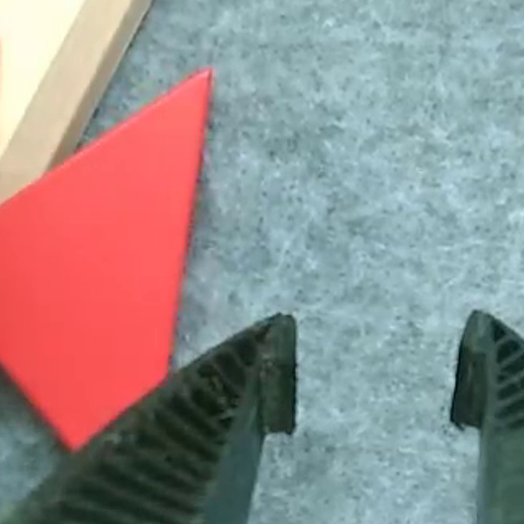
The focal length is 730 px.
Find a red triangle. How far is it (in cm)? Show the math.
Pixel: (66, 278)
Edges: (62, 163), (173, 322)
Span in pixels = √((173 − 62)² + (322 − 163)²) = 194 px
Physical span ≈ 3.8 cm
Distance = focal length × physical span / span in pixels = 730 × 3.8 / 194 = 14.3 cm
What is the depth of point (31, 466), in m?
0.15
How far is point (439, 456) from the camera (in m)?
0.15
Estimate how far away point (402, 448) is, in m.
0.15
